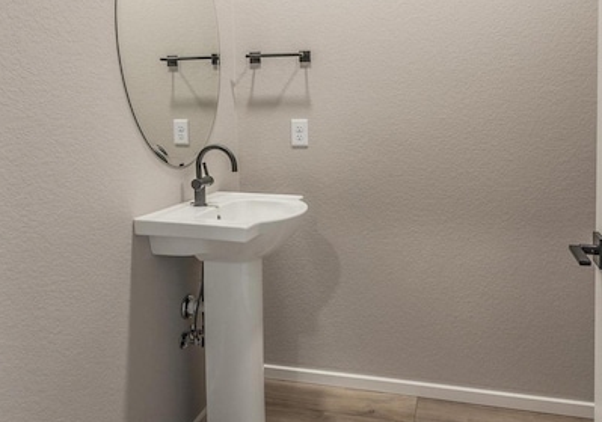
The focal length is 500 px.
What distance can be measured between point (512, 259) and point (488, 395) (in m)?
0.61

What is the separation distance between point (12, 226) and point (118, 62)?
594 millimetres

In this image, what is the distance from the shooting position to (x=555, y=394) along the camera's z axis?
2066 millimetres

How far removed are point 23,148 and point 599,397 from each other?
142 cm

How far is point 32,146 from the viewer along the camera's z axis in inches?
49.7

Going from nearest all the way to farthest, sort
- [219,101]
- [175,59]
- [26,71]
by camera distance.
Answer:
[26,71] → [175,59] → [219,101]

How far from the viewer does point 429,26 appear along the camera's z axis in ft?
6.68

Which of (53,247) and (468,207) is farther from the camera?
(468,207)

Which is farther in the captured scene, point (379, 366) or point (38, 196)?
point (379, 366)

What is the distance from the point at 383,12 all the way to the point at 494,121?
65cm

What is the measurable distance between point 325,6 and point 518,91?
0.90 meters

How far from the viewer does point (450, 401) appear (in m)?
2.21

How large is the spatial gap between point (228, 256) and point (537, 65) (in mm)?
1404

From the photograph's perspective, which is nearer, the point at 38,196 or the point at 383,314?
the point at 38,196

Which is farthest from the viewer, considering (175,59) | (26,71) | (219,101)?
(219,101)

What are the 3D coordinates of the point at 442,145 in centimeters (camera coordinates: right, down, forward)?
(60, -28, 208)

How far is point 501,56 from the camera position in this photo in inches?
77.0

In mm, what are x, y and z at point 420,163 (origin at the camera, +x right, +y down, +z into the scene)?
(516, -205, 2125)

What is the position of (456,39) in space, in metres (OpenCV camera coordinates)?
(0.64, -0.71, 2.01)

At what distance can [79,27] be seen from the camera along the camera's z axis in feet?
4.55

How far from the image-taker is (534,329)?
81.2 inches

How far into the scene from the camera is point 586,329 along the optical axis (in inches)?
78.5

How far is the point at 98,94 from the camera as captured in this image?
1.47 m
